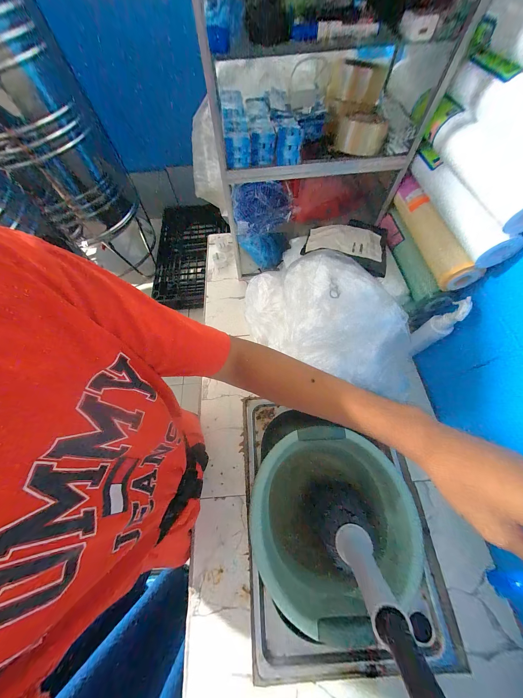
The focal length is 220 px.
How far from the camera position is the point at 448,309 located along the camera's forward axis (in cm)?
49.3

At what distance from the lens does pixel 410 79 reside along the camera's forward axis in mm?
567

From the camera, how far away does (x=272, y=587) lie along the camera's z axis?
0.440 meters

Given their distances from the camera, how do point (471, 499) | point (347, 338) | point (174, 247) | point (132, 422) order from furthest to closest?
point (174, 247) > point (347, 338) > point (132, 422) > point (471, 499)

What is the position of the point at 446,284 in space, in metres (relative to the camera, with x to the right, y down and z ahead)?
(0.369, -0.128, 0.438)

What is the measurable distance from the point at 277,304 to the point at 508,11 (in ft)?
1.842

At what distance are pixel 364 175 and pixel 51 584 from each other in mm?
828

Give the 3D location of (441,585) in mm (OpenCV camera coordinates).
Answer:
(358, 471, 438)

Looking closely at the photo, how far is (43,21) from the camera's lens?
2.893 ft

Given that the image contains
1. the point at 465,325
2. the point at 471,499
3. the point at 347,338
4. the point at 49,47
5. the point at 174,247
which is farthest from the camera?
the point at 174,247

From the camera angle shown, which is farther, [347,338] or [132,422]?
[347,338]

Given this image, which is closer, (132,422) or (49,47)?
(132,422)

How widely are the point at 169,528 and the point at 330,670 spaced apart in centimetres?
40.1

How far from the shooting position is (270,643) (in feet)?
1.378

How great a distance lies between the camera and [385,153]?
516 mm

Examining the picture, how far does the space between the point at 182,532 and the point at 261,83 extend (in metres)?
1.077

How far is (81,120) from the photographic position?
110.1 centimetres

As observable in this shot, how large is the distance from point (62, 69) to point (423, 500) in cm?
206.3

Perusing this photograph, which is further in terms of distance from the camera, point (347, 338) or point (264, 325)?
point (264, 325)

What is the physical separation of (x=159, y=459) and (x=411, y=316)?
2.020 feet

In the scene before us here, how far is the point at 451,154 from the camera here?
1.413 feet

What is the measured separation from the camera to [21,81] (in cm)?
93.4

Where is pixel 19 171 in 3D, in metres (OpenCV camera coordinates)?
(-1.221, -0.894, 1.111)
